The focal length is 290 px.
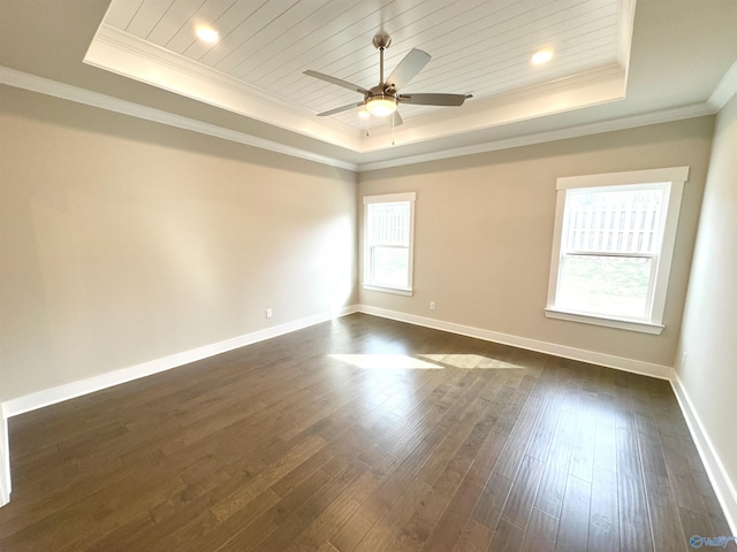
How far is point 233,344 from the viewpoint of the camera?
3.81 metres

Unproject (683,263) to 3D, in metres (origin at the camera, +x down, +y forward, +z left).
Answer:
(-0.12, 2.88, -3.09)

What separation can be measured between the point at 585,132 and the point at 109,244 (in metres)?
5.02

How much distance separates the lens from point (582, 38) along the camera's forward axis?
2205mm

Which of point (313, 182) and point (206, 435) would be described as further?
point (313, 182)

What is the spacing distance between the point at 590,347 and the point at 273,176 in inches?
178

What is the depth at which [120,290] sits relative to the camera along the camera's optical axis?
2869 millimetres

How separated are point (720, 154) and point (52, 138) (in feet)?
18.1

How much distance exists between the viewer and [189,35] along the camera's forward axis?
2.22 meters

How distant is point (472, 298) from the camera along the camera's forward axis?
13.9 ft

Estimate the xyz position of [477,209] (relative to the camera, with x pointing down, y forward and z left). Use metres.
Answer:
(-0.92, 4.09, -1.51)

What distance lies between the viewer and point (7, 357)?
2328 millimetres

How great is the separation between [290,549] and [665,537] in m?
1.83

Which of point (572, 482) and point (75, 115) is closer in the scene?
point (572, 482)

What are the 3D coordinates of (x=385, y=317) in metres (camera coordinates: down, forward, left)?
(0.75, 5.27, -0.30)

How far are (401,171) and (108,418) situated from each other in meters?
4.57

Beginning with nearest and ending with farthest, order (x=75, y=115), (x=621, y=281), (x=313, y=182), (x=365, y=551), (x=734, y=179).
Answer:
(x=365, y=551) < (x=734, y=179) < (x=75, y=115) < (x=621, y=281) < (x=313, y=182)

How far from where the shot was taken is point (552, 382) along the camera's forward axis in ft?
9.77

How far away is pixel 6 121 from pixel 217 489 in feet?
10.2

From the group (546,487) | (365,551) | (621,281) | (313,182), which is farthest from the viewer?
(313,182)

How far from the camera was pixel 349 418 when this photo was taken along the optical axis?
238 cm

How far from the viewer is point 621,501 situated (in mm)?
1647

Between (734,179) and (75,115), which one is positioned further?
(75,115)
